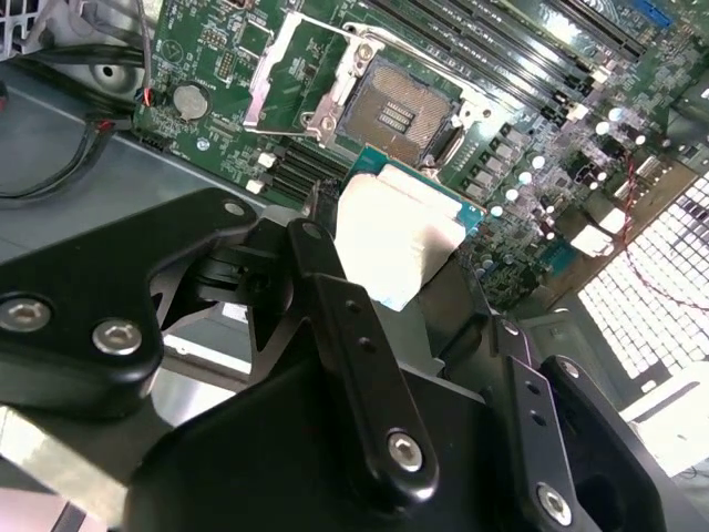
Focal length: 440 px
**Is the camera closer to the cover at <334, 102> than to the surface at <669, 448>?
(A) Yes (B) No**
A

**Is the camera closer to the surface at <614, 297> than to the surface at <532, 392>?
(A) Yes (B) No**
B

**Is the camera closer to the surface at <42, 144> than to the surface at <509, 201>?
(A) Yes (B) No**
A

